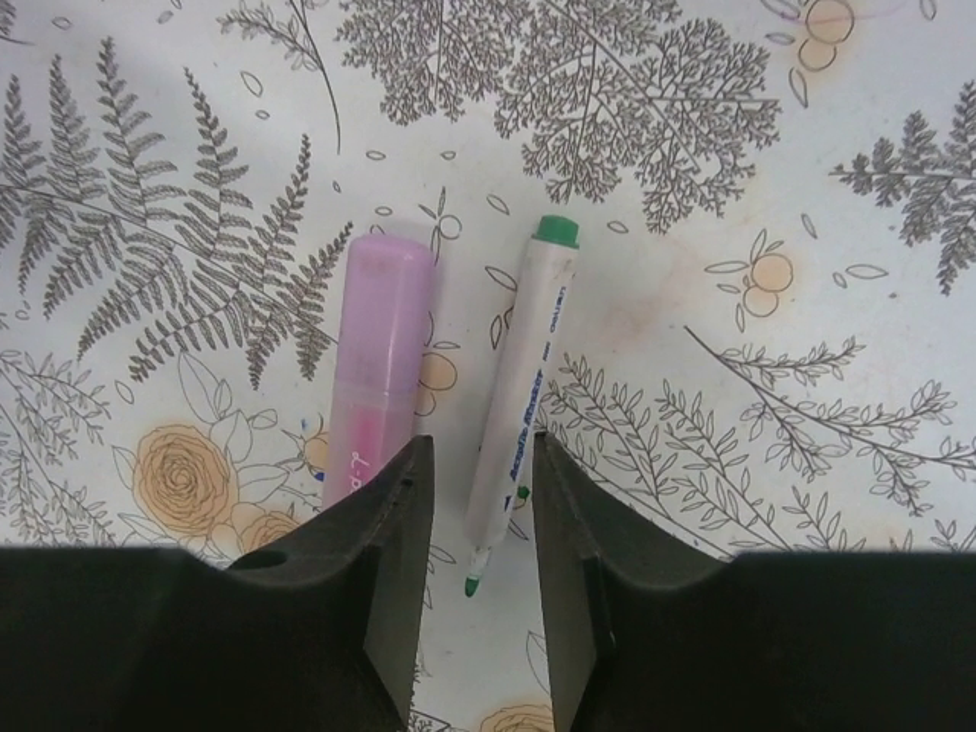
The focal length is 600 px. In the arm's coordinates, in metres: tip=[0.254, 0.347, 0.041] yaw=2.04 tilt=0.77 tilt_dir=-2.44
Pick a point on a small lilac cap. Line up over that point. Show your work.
Small lilac cap: at (385, 327)
Where the gripper would land: (501, 430)
Error right in the picture ≈ -0.029 m
Error up in the picture ≈ 0.029 m
Picture right, in the arm's axes = (cos(yaw), sin(yaw)) = (cos(2.04), sin(2.04)) = (-0.452, 0.892)
Picture up, in the arm's axes = (-sin(yaw), cos(yaw)) = (-0.892, -0.452)
Move = error right × picture right + error up × picture up = -0.029 × (-0.452, 0.892) + 0.029 × (-0.892, -0.452) = (-0.013, -0.039) m
Goal = tip + move = (0.254, 0.347) + (-0.013, -0.039) = (0.241, 0.308) m
Length of the move = √((-0.013)² + (-0.039)²) = 0.041 m
Lined up before the move (within 0.02 m)? 0.041 ≥ 0.02, so no
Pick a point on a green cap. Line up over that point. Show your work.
Green cap: at (557, 229)
Where the gripper would land: (501, 430)
Error right in the picture ≈ 0.016 m
Error up in the picture ≈ 0.055 m
Picture right, in the arm's axes = (cos(yaw), sin(yaw)) = (cos(2.04), sin(2.04)) = (-0.452, 0.892)
Picture up, in the arm's axes = (-sin(yaw), cos(yaw)) = (-0.892, -0.452)
Move = error right × picture right + error up × picture up = 0.016 × (-0.452, 0.892) + 0.055 × (-0.892, -0.452) = (-0.056, -0.011) m
Goal = tip + move = (0.254, 0.347) + (-0.056, -0.011) = (0.198, 0.336) m
Length of the move = √((-0.056)² + (-0.011)²) = 0.057 m
Lined up before the move (within 0.02 m)? 0.057 ≥ 0.02, so no
